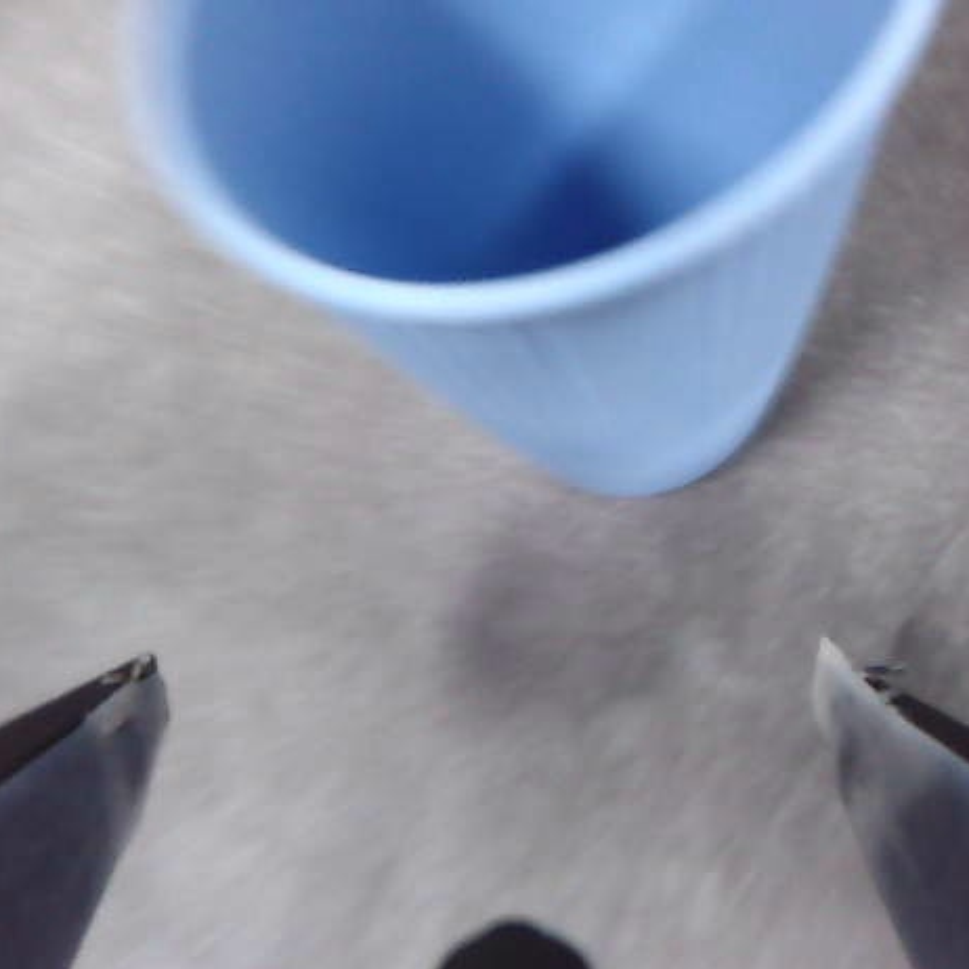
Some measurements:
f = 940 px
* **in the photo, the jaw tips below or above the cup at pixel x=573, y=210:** Below.
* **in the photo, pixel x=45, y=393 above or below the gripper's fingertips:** Above.
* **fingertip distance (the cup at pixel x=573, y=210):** 4 inches.
